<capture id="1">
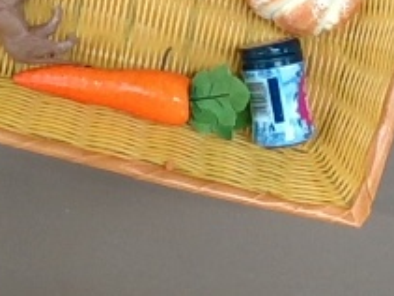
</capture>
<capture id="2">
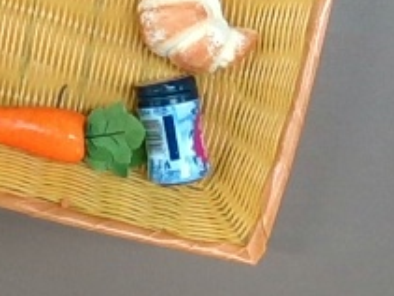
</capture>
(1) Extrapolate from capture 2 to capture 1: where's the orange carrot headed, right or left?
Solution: right
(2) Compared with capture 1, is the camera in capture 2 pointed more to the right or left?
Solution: right
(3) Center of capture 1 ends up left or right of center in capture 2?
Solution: left
